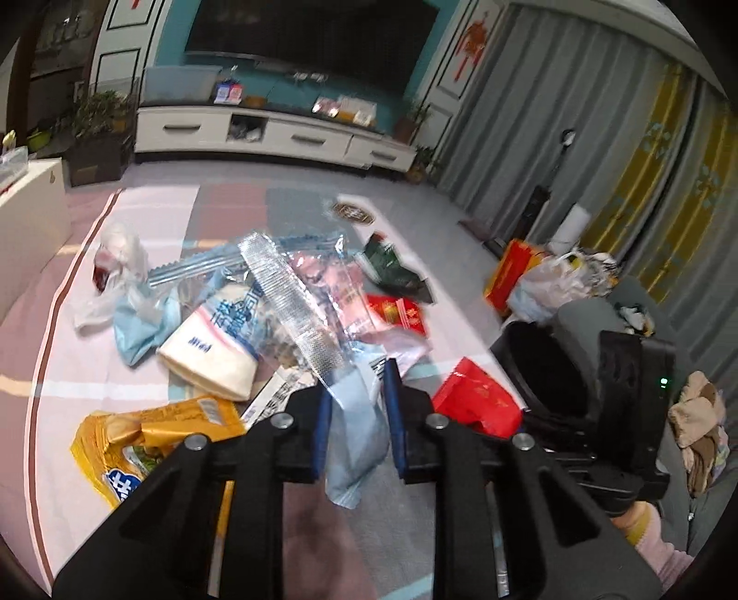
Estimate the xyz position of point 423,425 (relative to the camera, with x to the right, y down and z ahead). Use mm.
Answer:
(20, 39, 77)

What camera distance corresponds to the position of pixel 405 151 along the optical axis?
2.06 meters

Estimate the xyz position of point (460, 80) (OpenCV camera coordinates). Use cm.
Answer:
(95.6, -201.1, 192.8)

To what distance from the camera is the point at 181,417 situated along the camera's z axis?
5.48 inches

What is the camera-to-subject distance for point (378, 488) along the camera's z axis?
19.2 cm

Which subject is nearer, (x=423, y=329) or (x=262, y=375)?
(x=262, y=375)

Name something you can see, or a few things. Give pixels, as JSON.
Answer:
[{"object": "crinkly clear-blue bag", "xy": [318, 333]}]

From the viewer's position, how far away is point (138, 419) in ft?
0.39

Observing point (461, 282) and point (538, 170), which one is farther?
point (538, 170)

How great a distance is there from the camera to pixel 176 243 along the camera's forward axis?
0.31 metres

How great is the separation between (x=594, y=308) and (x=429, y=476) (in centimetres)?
117.1

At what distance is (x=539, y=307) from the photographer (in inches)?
39.69

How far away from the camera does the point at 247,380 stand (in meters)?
0.20

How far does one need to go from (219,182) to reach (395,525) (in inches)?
64.17

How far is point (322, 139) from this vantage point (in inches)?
67.30

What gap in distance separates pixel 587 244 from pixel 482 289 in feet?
3.26

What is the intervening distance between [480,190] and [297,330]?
8.670 feet
